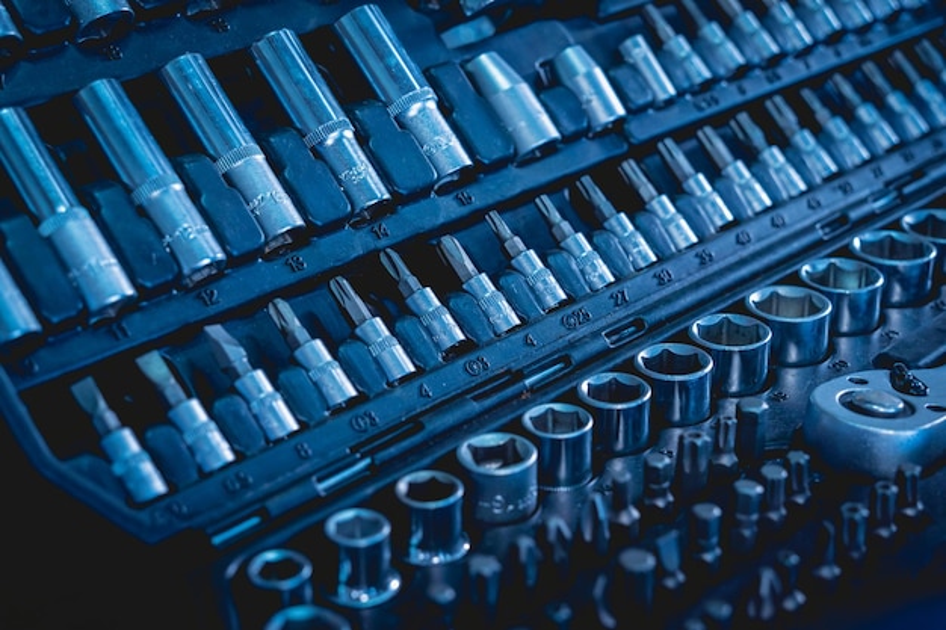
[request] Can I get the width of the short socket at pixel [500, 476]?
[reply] roughly 1.7 cm
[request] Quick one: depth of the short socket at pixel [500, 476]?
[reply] roughly 46.9 cm
